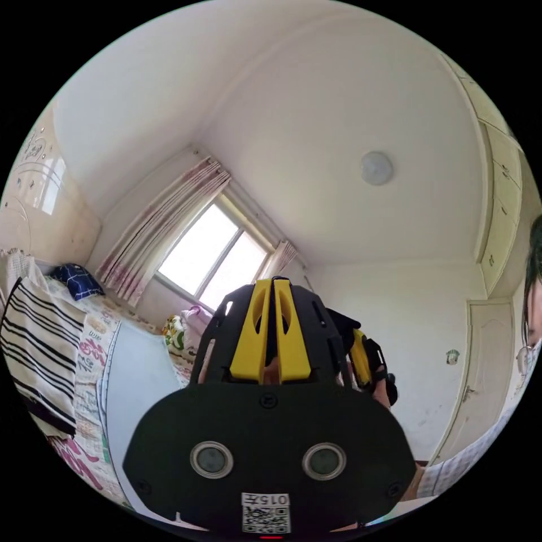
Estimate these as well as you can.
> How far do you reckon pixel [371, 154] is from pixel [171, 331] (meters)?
3.24
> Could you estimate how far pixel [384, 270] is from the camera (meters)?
2.65
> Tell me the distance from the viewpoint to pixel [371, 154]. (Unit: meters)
1.37
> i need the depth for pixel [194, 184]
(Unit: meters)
2.10
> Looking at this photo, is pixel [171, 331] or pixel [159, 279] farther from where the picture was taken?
pixel [159, 279]
